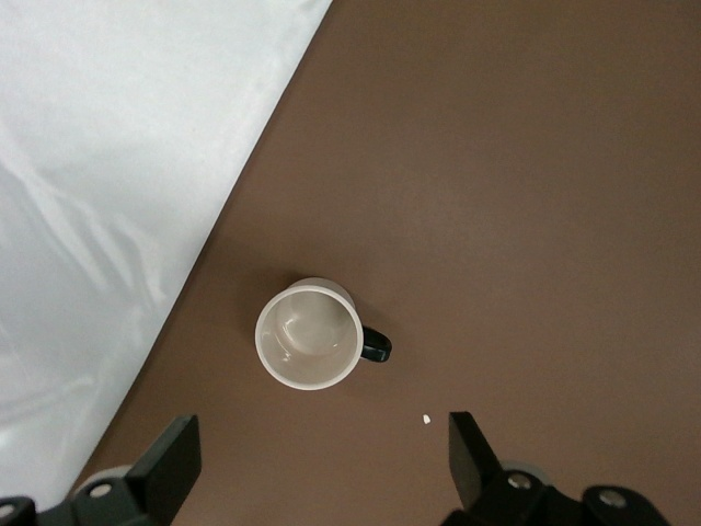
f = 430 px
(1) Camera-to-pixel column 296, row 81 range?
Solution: Along the camera's viewing axis, pixel column 296, row 81 is 43.1 cm out.
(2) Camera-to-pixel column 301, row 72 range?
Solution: Along the camera's viewing axis, pixel column 301, row 72 is 43.0 cm out.
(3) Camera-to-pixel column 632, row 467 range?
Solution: Along the camera's viewing axis, pixel column 632, row 467 is 47.3 cm out.
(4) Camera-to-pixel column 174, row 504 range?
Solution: Along the camera's viewing axis, pixel column 174, row 504 is 12.8 cm out.
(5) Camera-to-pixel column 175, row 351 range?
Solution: Along the camera's viewing axis, pixel column 175, row 351 is 45.9 cm out.
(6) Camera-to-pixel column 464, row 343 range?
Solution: Along the camera's viewing axis, pixel column 464, row 343 is 45.9 cm out.
